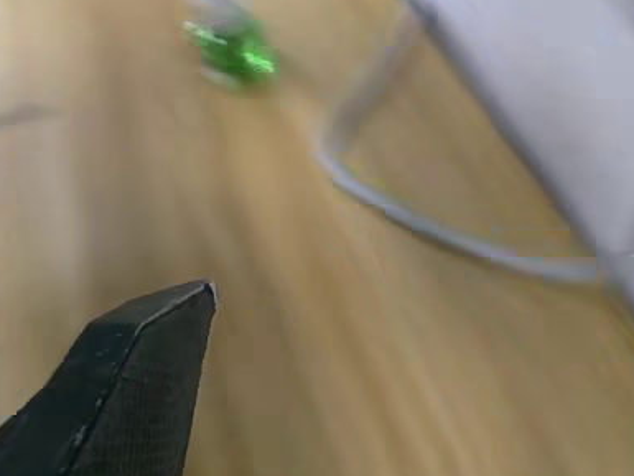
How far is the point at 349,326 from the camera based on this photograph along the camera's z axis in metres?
0.302

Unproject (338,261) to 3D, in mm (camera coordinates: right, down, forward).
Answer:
(11, 12, 323)

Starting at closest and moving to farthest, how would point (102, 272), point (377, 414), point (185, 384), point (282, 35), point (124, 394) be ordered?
point (124, 394), point (185, 384), point (377, 414), point (102, 272), point (282, 35)

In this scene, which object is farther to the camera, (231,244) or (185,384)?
(231,244)

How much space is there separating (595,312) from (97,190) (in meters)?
0.273

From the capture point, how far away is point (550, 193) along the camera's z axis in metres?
0.328

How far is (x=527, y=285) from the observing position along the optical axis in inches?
11.87

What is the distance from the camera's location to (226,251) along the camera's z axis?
0.337m

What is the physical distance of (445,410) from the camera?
27.4 centimetres

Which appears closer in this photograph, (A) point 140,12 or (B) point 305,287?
(B) point 305,287

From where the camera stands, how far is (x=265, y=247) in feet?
1.098

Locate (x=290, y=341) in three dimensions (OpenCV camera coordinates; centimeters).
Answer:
(-1.2, 4.8, 30.3)

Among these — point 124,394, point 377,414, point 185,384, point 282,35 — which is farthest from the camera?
point 282,35

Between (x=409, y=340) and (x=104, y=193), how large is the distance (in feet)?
0.632

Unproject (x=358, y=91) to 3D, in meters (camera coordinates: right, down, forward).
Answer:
(0.025, -0.089, 0.388)

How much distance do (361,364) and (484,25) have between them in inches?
7.87

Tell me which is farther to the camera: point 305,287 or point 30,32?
point 30,32

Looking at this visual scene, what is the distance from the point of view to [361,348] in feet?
0.971

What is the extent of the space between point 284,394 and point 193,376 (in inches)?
7.78

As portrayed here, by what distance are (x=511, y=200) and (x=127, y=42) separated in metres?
0.282

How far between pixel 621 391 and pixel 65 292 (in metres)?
0.271

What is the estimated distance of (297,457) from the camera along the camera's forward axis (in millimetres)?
273

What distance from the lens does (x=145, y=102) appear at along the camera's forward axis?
41.0 centimetres
